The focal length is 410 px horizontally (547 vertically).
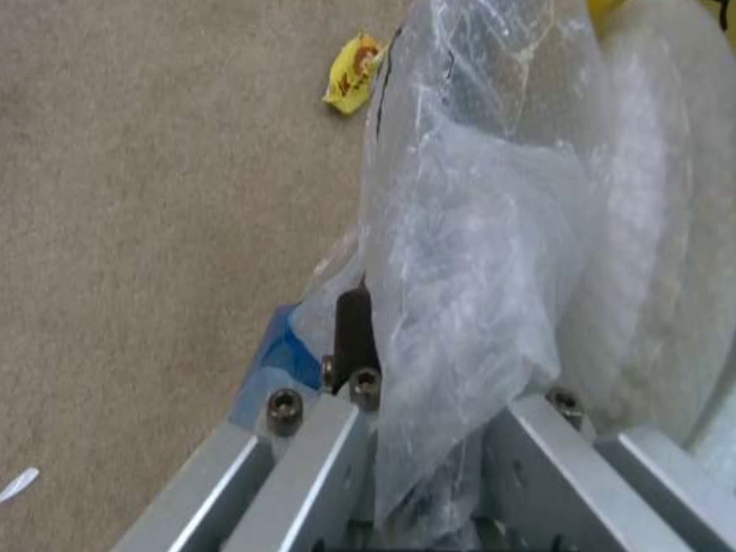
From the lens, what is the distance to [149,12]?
43.9 centimetres

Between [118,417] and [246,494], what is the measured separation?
0.311 metres

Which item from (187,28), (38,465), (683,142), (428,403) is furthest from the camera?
(187,28)

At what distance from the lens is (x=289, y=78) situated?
458 millimetres

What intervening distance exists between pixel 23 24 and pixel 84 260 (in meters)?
0.205

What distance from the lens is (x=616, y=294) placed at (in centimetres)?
13.5

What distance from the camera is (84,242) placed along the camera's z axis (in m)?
0.356

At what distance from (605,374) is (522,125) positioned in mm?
67

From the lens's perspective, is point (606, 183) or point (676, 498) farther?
point (606, 183)

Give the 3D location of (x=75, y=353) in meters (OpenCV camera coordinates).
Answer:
(-0.244, 0.049, 0.331)

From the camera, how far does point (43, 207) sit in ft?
1.159

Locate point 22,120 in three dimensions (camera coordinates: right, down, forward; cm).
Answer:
(-32.0, -10.8, 36.9)

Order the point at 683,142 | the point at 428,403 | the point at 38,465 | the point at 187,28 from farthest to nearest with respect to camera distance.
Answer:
the point at 187,28
the point at 38,465
the point at 683,142
the point at 428,403

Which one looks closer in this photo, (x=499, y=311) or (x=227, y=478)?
(x=227, y=478)

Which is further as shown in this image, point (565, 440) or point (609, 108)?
point (609, 108)

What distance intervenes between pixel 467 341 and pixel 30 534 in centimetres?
36.2

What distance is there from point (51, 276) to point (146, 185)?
3.88 inches

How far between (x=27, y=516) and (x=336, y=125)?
0.376 metres

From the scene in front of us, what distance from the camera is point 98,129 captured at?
386 mm

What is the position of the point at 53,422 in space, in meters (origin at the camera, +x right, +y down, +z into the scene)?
(-0.250, 0.088, 0.313)

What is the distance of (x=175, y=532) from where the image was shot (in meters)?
0.063

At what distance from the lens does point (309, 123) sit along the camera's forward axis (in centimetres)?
44.7

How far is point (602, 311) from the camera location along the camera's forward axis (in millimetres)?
136
